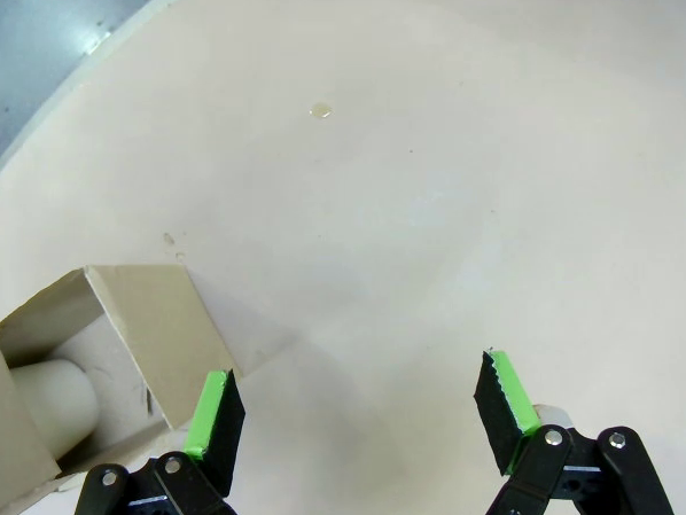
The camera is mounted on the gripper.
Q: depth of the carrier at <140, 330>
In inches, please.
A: In this image, the depth of the carrier at <140, 330> is roughly 6.7 inches.
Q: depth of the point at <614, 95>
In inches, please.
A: In this image, the depth of the point at <614, 95> is roughly 8.9 inches.
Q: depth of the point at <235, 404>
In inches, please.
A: In this image, the depth of the point at <235, 404> is roughly 5.1 inches.
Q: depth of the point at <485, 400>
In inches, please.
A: In this image, the depth of the point at <485, 400> is roughly 5.0 inches.
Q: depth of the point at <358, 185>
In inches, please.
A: In this image, the depth of the point at <358, 185> is roughly 9.6 inches.
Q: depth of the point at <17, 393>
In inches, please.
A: In this image, the depth of the point at <17, 393> is roughly 6.4 inches.
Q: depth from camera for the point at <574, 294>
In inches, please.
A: The point at <574, 294> appears at a camera distance of 8.8 inches.
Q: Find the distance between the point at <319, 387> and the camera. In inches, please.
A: The camera is separated from the point at <319, 387> by 9.4 inches.
